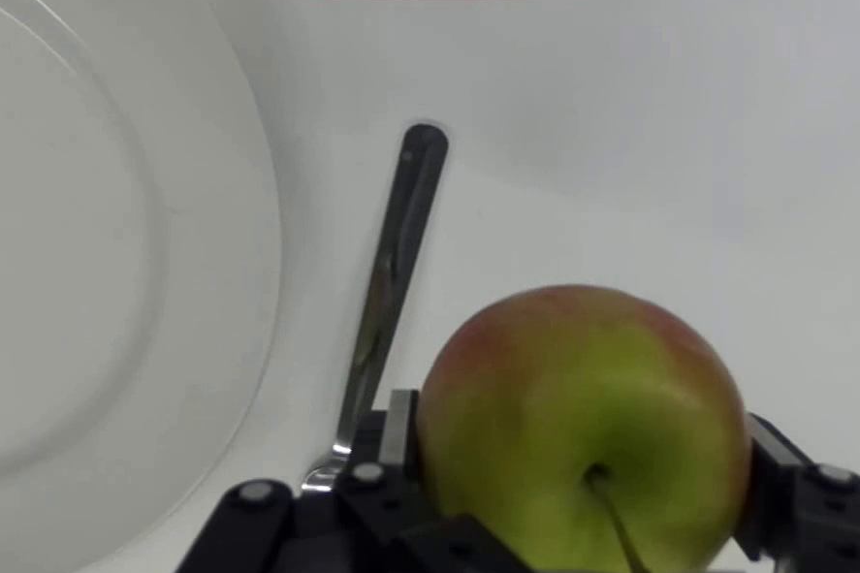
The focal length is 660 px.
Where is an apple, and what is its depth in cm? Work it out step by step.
Pixel: (579, 413)
Edge pixels: (418, 417), (750, 442)
Size in pixels = √((750 - 418)² + (442 - 417)²) = 333 px
Physical size ≈ 6.7 cm
Distance = focal length · physical size / size in pixels = 660 · 6.7 / 333 = 13.3 cm
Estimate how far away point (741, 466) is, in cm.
13.3
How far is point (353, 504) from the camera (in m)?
0.111
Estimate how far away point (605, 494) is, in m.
0.131
